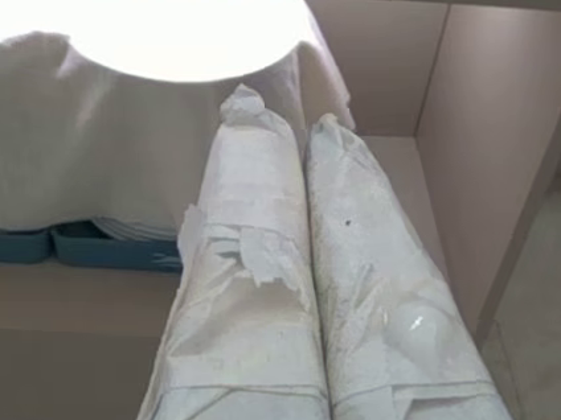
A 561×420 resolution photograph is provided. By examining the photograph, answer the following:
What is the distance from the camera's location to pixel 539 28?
0.740 metres

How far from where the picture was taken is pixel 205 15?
2.705 feet

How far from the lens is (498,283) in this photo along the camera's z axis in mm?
824

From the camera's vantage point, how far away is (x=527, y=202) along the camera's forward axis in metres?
0.750

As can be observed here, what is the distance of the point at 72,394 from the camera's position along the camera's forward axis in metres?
0.935

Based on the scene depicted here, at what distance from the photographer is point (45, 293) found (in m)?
0.888

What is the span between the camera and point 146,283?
35.89 inches

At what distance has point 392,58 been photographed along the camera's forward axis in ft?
3.557

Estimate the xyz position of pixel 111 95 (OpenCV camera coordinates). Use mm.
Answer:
(-154, -104, 771)

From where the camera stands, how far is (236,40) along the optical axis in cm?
80.7

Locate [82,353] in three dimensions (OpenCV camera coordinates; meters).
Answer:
(-0.208, 0.149, 0.884)
